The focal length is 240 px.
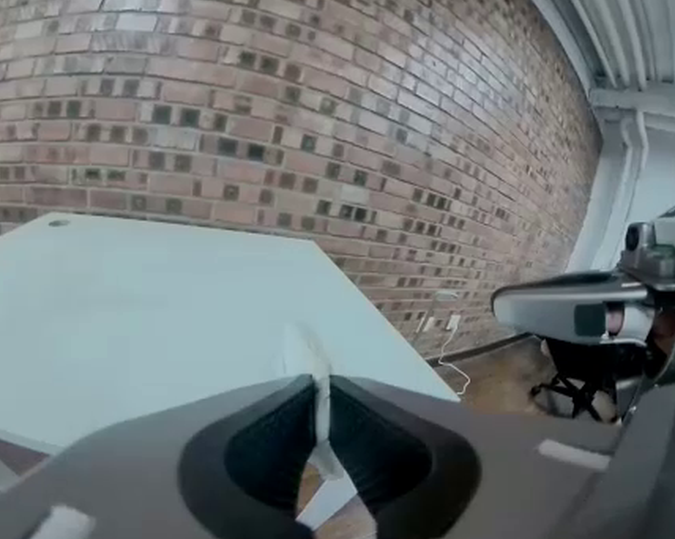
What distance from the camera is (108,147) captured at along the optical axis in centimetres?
40.9

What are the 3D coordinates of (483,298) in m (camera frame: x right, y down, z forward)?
(0.936, 0.192, 1.413)

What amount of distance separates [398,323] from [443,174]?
70.6 cm

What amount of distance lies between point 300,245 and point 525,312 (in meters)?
0.598

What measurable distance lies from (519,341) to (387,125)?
2.590 m

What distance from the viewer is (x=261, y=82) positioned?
0.507 meters

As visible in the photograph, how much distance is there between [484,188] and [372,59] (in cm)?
77.6

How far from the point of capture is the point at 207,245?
1.647 feet

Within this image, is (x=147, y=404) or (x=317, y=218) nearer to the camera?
(x=147, y=404)

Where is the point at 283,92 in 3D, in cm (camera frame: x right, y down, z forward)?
(-14.1, -48.5, 54.1)

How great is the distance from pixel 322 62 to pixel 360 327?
70.5 cm

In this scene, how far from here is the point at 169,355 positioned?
0.695 feet

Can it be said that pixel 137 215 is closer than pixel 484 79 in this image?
Yes

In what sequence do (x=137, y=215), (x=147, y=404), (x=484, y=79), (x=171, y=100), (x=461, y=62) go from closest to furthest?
(x=147, y=404) < (x=171, y=100) < (x=137, y=215) < (x=461, y=62) < (x=484, y=79)

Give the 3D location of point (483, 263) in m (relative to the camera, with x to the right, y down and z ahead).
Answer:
(0.830, -0.025, 1.253)

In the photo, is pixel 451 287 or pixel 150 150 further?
pixel 451 287

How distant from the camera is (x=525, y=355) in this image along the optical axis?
6.465 ft

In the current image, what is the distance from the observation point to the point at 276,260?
52.5cm

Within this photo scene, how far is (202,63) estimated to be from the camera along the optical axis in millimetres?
426

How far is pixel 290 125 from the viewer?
23.25 inches

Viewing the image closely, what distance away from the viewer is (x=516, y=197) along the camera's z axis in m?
1.164

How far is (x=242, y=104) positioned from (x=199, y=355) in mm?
612

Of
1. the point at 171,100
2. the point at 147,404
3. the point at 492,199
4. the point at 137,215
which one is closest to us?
the point at 147,404
